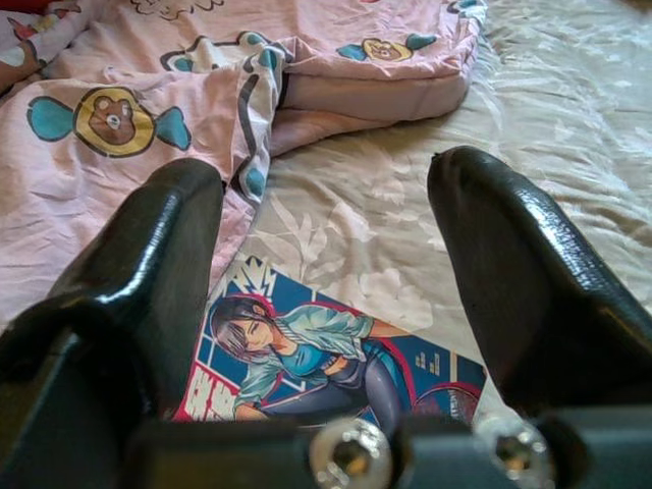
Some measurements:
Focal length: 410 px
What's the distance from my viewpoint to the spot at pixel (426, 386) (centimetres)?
About 29.9 cm

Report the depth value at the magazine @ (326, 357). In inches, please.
About 12.2 in

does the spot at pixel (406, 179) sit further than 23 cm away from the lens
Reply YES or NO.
YES

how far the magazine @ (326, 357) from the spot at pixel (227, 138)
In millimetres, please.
About 225 mm

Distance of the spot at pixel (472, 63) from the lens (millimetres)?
About 560 mm

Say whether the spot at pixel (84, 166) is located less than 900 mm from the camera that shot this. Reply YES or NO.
YES

